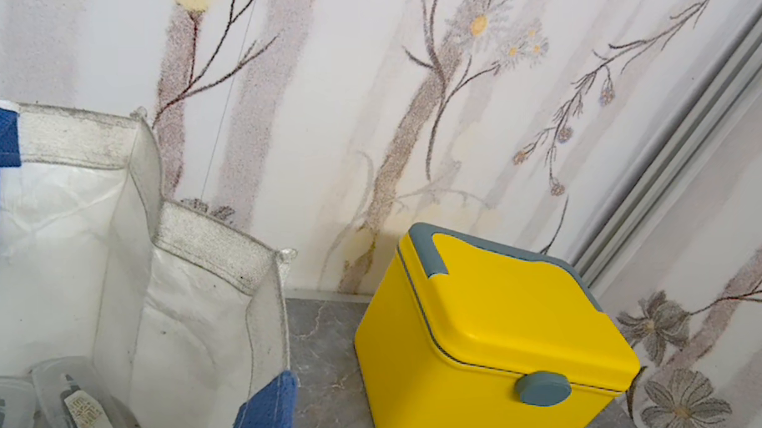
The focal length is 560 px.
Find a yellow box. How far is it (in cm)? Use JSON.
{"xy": [497, 357], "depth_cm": 44.5}
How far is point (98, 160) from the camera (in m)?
0.306
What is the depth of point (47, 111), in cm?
28.8
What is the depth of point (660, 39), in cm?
64.8
